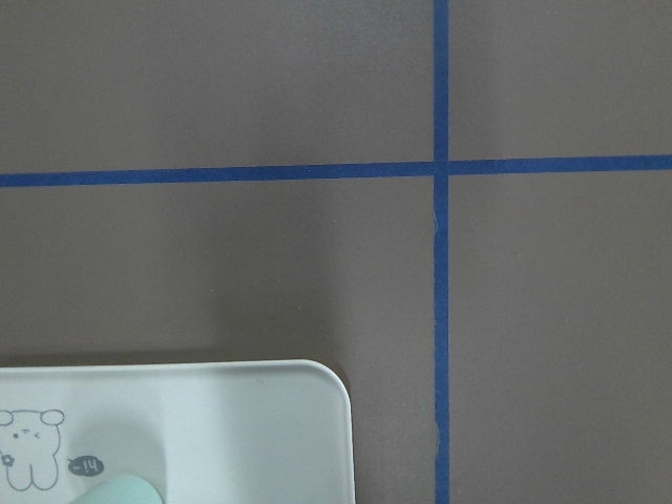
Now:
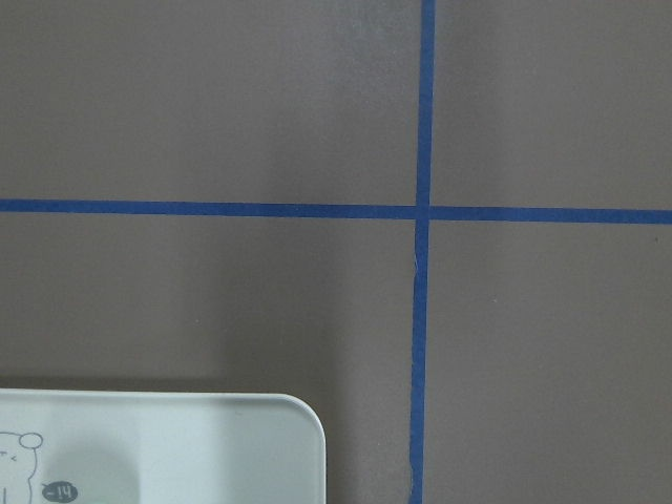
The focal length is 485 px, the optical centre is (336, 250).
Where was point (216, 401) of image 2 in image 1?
[235, 370]
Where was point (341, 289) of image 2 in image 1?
[359, 251]
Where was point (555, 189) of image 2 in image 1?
[580, 137]
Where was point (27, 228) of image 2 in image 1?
[30, 202]
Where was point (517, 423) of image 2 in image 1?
[542, 379]
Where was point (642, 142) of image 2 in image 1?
[670, 83]
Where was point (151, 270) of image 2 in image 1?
[162, 240]
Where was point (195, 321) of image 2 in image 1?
[211, 291]
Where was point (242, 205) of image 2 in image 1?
[252, 168]
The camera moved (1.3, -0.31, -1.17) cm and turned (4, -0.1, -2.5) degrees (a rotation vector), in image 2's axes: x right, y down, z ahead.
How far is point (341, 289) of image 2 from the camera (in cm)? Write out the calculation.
In image 1: (359, 251)
Lens distortion: small
Corrected for the turn = (359, 251) rotated by (-4, 0.1, 2.5) degrees = (359, 286)
Shift in x = 359 - 341 = 18 px
Pixels from centre = 359 - 336 = 23 px
Depth = (focal length · move right - pixels from centre · move ahead) / shift = (485 · 1.3 - 23 · (-1.17)) / 18 = (630.5 - (-26.91)) / 18 = 657.41 / 18 = 36.5 cm
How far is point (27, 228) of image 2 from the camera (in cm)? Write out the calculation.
In image 1: (30, 202)
Lens distortion: small
Corrected for the turn = (30, 202) rotated by (-4, 0.1, 2.5) degrees = (34, 223)
Shift in x = 34 - 27 = 7 px, too small to triangulate
Estimated depth ≈ 37.9 cm
